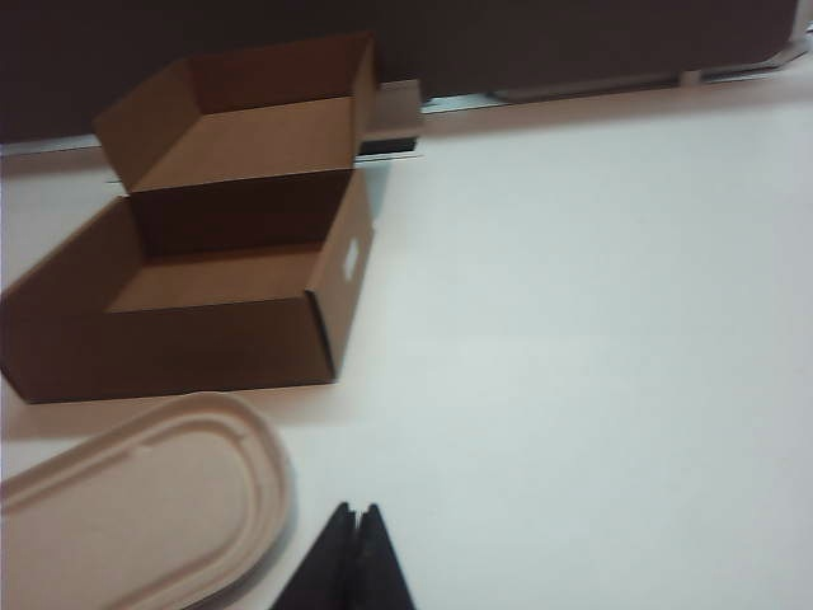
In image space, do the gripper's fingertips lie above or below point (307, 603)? The gripper's fingertips appear above point (307, 603) in the picture.
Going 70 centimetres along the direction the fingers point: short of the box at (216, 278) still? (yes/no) no
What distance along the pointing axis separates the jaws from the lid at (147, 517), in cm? Roughly 11.6 centimetres.
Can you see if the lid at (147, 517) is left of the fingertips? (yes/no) yes
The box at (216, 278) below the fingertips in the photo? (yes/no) No.
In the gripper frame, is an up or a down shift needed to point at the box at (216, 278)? Move down.
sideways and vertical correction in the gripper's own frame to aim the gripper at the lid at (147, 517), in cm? Go 11.9 centimetres left and 14.8 centimetres down.
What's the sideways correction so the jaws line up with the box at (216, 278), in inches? 6.1 inches left or so.
